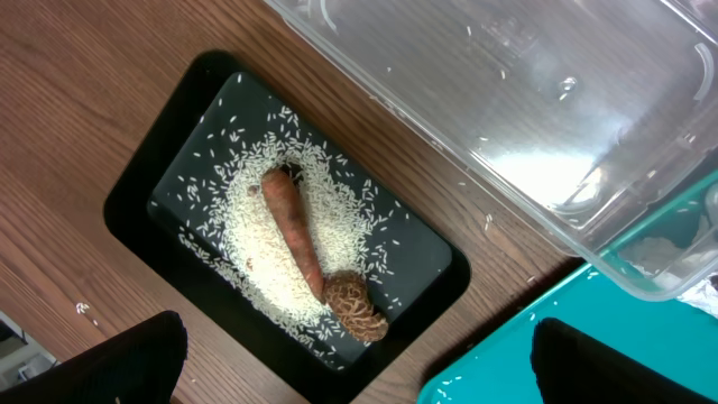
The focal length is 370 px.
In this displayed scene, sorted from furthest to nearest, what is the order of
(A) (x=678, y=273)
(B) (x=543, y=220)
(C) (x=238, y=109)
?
1. (C) (x=238, y=109)
2. (B) (x=543, y=220)
3. (A) (x=678, y=273)

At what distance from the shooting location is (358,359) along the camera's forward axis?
1.119 ft

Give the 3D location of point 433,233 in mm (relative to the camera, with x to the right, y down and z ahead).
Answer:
(62, 26, 310)

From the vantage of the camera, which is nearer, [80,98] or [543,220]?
[543,220]

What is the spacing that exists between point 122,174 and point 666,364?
492 millimetres

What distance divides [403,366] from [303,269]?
133mm

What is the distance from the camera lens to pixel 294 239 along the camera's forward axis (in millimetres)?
305

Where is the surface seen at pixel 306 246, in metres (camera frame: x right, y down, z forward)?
(-0.045, 0.036, 0.309)

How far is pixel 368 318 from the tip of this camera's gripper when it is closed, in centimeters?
22.2

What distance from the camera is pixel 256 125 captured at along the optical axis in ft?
1.025

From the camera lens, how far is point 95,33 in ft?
1.048

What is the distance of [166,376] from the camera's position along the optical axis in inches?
3.42

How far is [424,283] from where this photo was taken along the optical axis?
0.319 metres

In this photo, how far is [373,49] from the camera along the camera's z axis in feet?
0.943

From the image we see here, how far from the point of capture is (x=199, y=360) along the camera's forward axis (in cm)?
37.0

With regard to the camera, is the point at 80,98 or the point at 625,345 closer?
the point at 625,345

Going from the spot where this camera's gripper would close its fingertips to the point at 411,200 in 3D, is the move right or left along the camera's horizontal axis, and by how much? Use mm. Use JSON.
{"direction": "right", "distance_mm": 44}

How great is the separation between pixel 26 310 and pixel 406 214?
0.424m

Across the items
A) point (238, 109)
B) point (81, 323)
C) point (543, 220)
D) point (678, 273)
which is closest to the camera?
point (678, 273)

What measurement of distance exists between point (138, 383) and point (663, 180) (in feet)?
1.135

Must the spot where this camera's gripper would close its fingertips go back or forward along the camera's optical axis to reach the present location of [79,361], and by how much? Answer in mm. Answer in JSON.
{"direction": "back", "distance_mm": 30}

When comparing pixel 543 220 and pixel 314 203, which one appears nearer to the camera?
pixel 543 220

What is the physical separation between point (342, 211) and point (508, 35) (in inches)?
7.44

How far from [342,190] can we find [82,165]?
0.255 meters

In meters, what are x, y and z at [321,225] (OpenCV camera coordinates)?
(-0.034, 0.019, 0.320)

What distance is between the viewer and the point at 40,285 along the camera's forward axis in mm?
383

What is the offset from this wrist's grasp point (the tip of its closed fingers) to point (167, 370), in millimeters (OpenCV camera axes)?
(-46, 7, -8)
